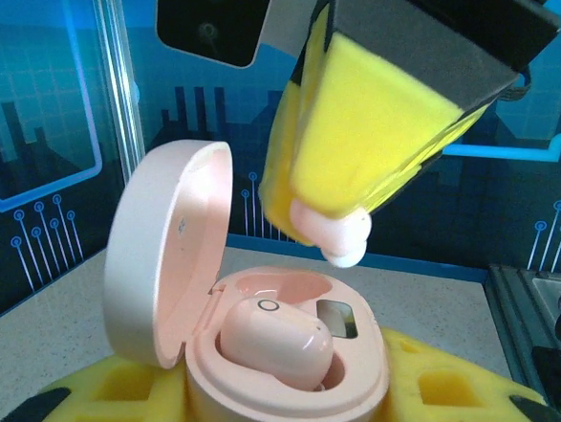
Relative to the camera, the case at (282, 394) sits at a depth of 5.6 centimeters.
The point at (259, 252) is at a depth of 72.2 centimeters.
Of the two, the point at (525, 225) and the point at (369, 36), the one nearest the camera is the point at (369, 36).
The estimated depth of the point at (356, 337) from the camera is 7.2 centimeters.
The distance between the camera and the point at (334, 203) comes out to 8.6 centimeters.
